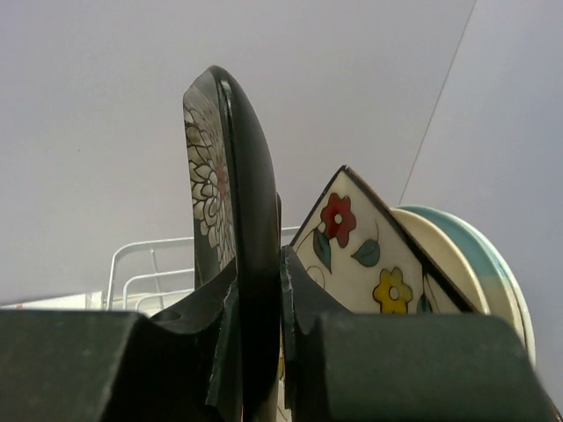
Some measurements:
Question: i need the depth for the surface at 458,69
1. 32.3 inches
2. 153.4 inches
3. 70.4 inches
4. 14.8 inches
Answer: 4

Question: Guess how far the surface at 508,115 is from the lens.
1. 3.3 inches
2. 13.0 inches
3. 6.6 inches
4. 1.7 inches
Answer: 2

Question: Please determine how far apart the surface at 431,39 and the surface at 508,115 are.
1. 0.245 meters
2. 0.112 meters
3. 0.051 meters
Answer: 2

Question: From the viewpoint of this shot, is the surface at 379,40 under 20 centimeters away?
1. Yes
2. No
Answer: 2

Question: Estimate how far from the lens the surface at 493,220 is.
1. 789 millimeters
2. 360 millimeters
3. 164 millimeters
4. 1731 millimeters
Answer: 2

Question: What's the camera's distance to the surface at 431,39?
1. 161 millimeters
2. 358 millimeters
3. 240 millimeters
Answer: 2

